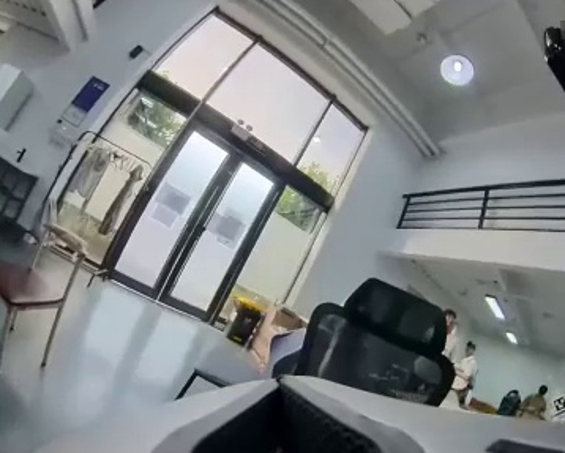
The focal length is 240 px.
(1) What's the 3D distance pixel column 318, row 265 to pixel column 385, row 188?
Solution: 207cm.
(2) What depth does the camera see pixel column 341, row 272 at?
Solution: 389cm.
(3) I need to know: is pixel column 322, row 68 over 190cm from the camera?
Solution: Yep.
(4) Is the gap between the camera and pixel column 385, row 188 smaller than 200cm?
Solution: Nope.
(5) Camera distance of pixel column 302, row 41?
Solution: 374cm.
